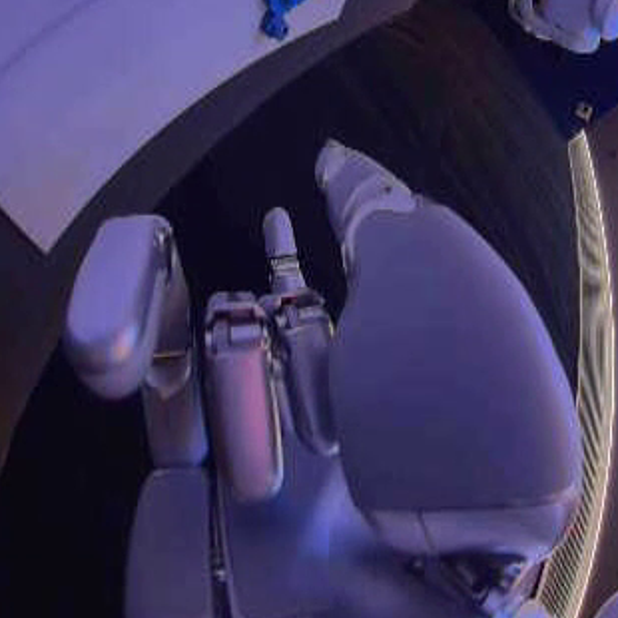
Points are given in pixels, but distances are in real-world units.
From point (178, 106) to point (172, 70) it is 3.4 centimeters.
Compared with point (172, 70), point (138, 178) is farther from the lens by 5.8 centimeters.
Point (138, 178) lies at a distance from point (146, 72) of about 9.3 centimeters.
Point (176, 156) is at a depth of 23.7 centimeters.
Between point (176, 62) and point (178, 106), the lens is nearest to point (176, 62).
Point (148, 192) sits 23.2 centimeters from the camera.
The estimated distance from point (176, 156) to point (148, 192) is 4.0 centimeters.
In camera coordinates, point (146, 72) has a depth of 13.0 centimeters.
